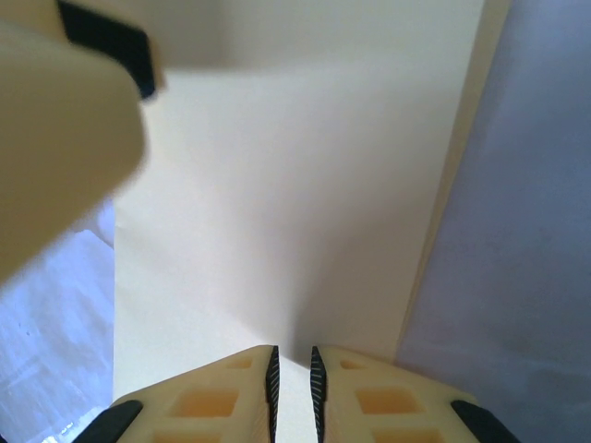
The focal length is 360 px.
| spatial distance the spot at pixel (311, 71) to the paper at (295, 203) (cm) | 2.8 |
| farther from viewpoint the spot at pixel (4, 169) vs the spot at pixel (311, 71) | spot at pixel (311, 71) |
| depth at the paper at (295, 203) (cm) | 8.2 |
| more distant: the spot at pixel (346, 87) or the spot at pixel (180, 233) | spot at pixel (180, 233) |
